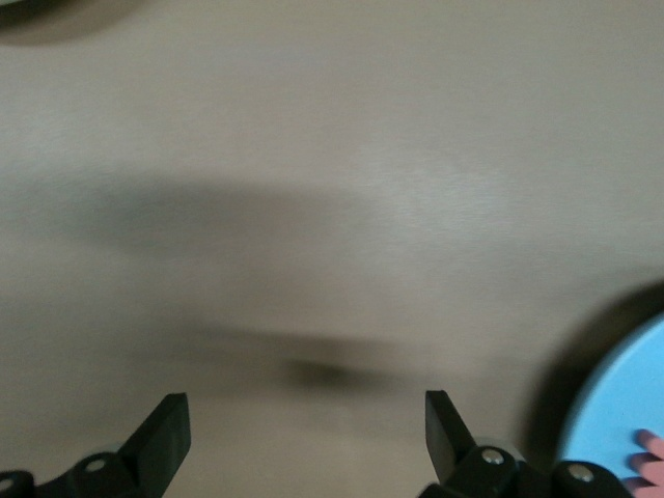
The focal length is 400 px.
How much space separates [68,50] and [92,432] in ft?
0.610

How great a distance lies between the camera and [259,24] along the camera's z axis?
0.615 ft

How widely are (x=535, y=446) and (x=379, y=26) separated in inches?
8.95

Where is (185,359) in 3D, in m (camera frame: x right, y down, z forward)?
(-0.075, 0.054, 0.200)

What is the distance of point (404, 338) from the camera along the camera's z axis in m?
0.203

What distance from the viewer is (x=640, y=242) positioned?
0.202 m

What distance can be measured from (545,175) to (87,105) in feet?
0.734

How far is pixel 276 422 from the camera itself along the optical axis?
204 millimetres

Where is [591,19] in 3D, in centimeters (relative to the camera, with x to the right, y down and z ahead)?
(12.5, -11.2, 19.3)

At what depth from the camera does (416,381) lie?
0.205 m

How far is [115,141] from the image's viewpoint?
7.47 inches

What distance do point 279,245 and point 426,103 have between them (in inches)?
3.91

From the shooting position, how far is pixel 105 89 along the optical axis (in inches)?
7.38

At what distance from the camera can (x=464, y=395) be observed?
206mm
